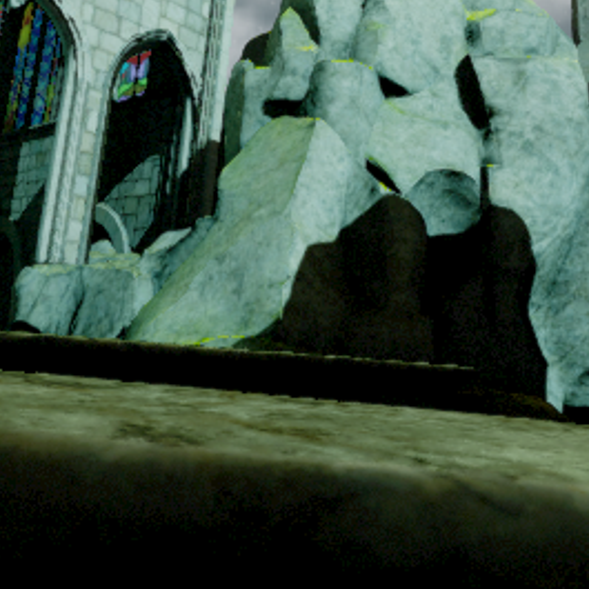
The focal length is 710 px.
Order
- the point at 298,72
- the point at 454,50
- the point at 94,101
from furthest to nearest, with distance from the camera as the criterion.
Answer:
1. the point at 94,101
2. the point at 454,50
3. the point at 298,72

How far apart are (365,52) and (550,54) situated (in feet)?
11.9

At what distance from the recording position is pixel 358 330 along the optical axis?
9.52 meters

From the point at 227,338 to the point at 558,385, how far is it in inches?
204

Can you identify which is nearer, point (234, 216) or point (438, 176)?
point (234, 216)

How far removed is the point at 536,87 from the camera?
10.6 metres

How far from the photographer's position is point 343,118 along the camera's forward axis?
33.3ft

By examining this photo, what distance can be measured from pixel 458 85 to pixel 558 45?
115 inches

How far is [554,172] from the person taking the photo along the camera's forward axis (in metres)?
10.7

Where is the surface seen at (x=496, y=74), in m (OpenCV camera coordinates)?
(3.16, -3.46, 10.74)

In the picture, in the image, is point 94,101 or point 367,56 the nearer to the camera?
point 367,56

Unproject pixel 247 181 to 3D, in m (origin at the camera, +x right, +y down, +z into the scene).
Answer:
(-0.68, -1.67, 10.12)

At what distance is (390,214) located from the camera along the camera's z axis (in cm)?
994

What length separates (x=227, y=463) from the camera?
54 cm

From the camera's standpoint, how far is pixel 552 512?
0.52m

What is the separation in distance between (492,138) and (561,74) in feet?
5.10

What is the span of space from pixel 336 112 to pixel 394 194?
147 cm

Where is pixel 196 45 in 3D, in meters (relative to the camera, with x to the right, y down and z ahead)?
(-2.13, -5.45, 14.77)

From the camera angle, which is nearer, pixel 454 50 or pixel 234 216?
pixel 234 216

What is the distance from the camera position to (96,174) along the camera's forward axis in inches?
514

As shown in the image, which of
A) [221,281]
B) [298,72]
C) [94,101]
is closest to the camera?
[221,281]

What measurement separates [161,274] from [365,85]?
13.8 ft

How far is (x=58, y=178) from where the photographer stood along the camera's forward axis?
12668mm
